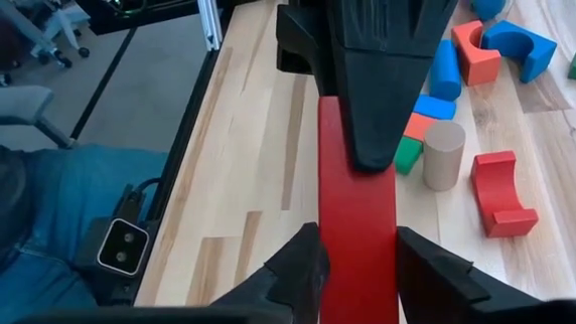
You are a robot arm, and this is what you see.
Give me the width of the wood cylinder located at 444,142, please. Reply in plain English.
Width-wise, the wood cylinder located at 444,142 comes in at 28 mm.
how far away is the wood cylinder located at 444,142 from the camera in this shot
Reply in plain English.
Seen from the camera, the wood cylinder located at 444,142 lies at a depth of 240 mm.
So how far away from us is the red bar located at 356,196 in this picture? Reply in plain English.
The scene depth at the red bar located at 356,196 is 101 mm.
